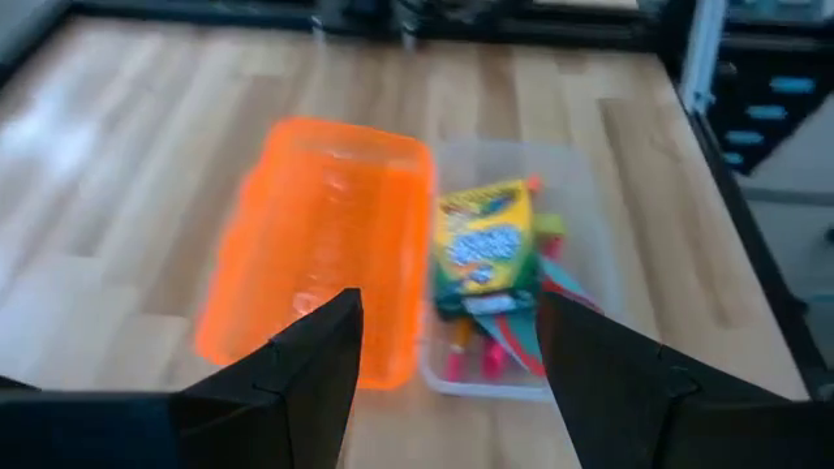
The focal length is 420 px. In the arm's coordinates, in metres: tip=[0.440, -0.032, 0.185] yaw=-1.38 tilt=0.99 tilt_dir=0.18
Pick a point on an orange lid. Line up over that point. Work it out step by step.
Orange lid: pixel (326, 233)
Spot straight below the gripper: (430, 452)
Gap right in the image ≈ -0.085 m
Gap up in the image ≈ 0.164 m
Image right, in the arm's axes = (cos(yaw), sin(yaw)) = (cos(-1.38), sin(-1.38)) = (0.190, -0.982)
Image up, in the arm's axes = (-sin(yaw), cos(yaw)) = (0.982, 0.190)
Move = gap right × image right + gap up × image up = -0.085 × (0.190, -0.982) + 0.164 × (0.982, 0.190) = (0.145, 0.115) m
Target = tip + move = (0.440, -0.032) + (0.145, 0.115) = (0.585, 0.083) m
Length of the move = √(0.145² + 0.115²) = 0.185 m
Lined up before the move (within 0.02 m)? 0.185 ≥ 0.02, so no
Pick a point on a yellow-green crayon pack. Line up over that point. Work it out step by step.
Yellow-green crayon pack: pixel (482, 242)
Spot straight below the gripper: (430, 452)
Gap right in the image ≈ 0.036 m
Gap up in the image ≈ 0.124 m
Image right, in the arm's axes = (cos(yaw), sin(yaw)) = (cos(-1.38), sin(-1.38)) = (0.190, -0.982)
Image up, in the arm's axes = (-sin(yaw), cos(yaw)) = (0.982, 0.190)
Move = gap right × image right + gap up × image up = 0.036 × (0.190, -0.982) + 0.124 × (0.982, 0.190) = (0.129, -0.012) m
Target = tip + move = (0.440, -0.032) + (0.129, -0.012) = (0.569, -0.044) m
Length of the move = √(0.129² + (-0.012)²) = 0.130 m
Lined up before the move (within 0.02 m)? 0.130 ≥ 0.02, so no
